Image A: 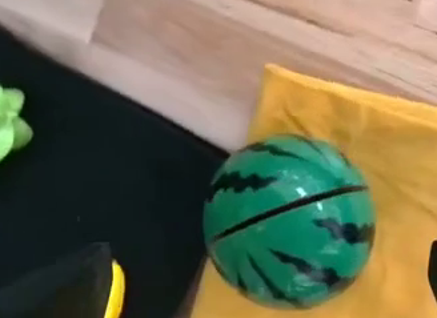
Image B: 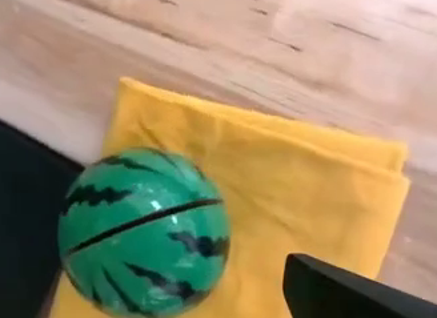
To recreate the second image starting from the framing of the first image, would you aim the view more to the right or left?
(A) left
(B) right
(B)

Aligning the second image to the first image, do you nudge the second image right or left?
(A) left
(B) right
(B)

